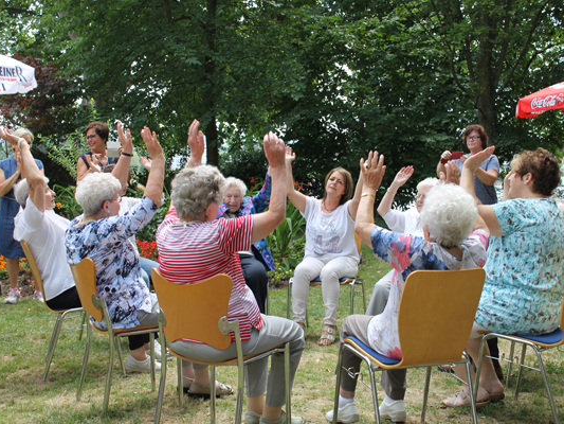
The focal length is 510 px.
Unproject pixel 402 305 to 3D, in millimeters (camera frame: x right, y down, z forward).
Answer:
(522, 406, 2180)

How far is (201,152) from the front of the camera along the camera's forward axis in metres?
2.94

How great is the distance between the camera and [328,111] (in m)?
11.0

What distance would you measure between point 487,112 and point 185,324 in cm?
940

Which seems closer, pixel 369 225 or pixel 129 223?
pixel 369 225

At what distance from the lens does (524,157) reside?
2.81 metres

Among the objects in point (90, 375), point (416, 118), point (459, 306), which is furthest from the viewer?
point (416, 118)

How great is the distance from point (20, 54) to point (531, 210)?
14.3 meters

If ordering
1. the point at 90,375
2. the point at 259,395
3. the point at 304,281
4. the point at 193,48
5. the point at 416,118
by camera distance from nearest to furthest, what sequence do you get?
the point at 259,395
the point at 90,375
the point at 304,281
the point at 193,48
the point at 416,118

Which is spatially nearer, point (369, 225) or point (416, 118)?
point (369, 225)

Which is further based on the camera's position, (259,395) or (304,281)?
(304,281)

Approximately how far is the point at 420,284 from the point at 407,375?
1660 millimetres

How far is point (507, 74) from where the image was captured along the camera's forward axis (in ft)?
37.9

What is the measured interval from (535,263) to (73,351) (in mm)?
3467

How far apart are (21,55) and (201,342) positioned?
534 inches

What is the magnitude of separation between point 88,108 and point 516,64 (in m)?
9.12

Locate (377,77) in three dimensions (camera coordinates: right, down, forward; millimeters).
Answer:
(2219, -3120, 11740)

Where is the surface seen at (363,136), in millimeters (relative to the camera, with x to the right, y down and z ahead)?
(1819, -1690, 11254)

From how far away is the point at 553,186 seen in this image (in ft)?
8.96

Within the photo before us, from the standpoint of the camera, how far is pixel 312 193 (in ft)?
39.3

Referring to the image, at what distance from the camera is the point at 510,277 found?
8.84ft

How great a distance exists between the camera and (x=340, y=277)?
177 inches

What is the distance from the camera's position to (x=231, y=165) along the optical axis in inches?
492
